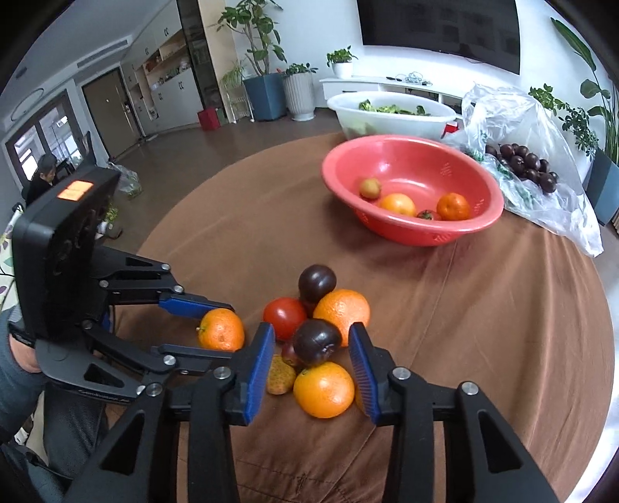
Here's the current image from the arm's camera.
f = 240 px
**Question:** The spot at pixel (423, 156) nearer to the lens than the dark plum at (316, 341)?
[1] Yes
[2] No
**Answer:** 2

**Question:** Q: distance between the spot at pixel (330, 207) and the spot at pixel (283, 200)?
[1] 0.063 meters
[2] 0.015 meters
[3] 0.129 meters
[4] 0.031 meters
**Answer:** 1

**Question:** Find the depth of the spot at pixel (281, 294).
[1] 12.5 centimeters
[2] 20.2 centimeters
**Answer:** 2

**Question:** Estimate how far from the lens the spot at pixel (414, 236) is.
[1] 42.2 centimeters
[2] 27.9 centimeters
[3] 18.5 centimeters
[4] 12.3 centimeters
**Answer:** 3

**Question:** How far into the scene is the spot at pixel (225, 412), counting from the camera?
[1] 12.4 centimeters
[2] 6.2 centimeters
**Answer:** 2

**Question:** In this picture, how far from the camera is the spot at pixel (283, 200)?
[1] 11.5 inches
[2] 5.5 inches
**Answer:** 1

